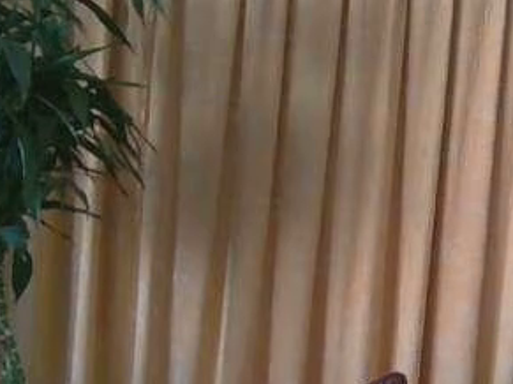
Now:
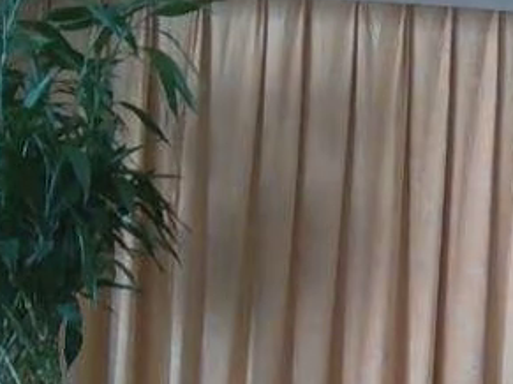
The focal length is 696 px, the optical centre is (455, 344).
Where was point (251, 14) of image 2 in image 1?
out of view
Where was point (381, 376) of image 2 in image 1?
[368, 322]
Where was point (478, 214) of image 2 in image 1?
[480, 147]
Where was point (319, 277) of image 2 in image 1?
[303, 211]
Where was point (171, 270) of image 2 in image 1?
[137, 195]
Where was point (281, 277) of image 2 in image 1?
[260, 210]
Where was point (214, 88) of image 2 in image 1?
out of view
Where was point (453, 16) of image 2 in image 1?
out of view
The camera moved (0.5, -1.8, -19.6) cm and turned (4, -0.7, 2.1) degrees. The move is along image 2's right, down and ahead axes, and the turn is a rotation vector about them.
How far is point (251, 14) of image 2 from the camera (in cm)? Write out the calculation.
Same point in image 1: out of view, so can't triangulate
Depth ≈ 247.0 cm
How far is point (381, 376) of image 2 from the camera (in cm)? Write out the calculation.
Same point in image 1: (368, 322)
Lens distortion: small
Corrected for the turn = (368, 322) rotated by (-4, 0.7, -2.1) degrees = (377, 374)
Disparity in x = 377 - 381 = -4 px, too small to triangulate
Depth ≈ 247.4 cm
